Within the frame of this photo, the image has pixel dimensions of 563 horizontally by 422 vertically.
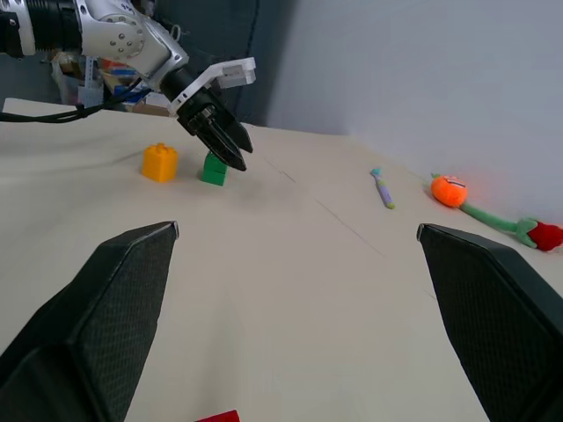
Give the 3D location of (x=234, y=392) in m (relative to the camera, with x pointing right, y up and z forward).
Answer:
(-0.027, -0.112, 0.209)

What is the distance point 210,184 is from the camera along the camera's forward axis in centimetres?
46.4

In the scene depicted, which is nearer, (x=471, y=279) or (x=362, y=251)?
(x=471, y=279)

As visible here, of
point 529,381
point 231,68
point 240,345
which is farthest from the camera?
point 231,68

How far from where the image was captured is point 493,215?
66.4 cm

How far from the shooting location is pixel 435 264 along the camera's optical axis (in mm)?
93

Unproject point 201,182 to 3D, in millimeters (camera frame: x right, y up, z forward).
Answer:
(-101, 34, 459)

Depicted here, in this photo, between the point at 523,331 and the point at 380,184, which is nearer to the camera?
the point at 523,331

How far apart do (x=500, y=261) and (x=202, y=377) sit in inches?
7.64

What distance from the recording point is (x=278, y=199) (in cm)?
48.2

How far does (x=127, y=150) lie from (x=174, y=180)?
99 mm

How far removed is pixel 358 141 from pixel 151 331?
958 mm

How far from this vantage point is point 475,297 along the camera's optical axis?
0.073 m

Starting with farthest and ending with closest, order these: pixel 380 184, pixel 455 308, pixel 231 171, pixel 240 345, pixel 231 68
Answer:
pixel 380 184, pixel 231 171, pixel 231 68, pixel 240 345, pixel 455 308

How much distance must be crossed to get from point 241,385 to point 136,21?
35.1 cm

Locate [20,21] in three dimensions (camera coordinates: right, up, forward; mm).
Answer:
(-224, 162, 301)

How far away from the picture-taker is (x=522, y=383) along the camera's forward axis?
6.0cm

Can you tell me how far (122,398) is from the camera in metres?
0.066

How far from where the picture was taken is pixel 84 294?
60 mm

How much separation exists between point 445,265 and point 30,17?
38.4 cm

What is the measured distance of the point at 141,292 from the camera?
0.245 ft

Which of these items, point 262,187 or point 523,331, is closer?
point 523,331

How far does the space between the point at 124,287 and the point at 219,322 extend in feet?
0.658
